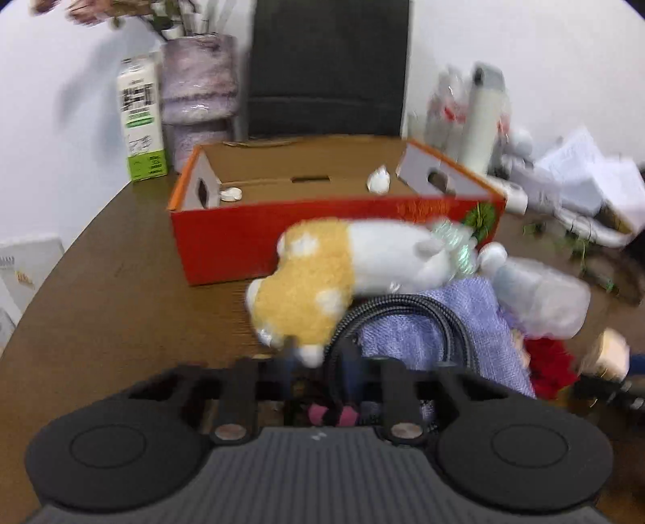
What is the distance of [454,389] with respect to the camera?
77 mm

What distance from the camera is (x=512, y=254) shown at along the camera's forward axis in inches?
12.31

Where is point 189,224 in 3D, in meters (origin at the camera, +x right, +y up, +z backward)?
(-0.098, 0.034, -0.209)

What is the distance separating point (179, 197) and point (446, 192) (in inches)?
12.85

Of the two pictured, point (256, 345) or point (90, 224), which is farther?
point (90, 224)

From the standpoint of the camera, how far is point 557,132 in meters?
0.557

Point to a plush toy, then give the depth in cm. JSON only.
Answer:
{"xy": [342, 275], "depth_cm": 17.7}

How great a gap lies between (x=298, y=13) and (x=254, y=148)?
23.4 cm

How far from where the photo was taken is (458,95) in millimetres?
480

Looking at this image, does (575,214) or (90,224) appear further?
(575,214)

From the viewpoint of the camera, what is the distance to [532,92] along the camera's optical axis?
1.633 ft

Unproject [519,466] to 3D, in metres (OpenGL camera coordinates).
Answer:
(0.040, -0.039, -0.040)

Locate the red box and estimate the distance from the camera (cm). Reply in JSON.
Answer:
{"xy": [225, 241], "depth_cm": 22.9}

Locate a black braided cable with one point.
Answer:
(407, 306)

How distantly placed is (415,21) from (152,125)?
20.82 inches

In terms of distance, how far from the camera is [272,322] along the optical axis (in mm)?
161

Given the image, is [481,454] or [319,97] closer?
[481,454]

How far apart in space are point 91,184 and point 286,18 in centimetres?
54.8

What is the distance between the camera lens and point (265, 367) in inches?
3.84

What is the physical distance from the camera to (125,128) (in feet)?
1.292
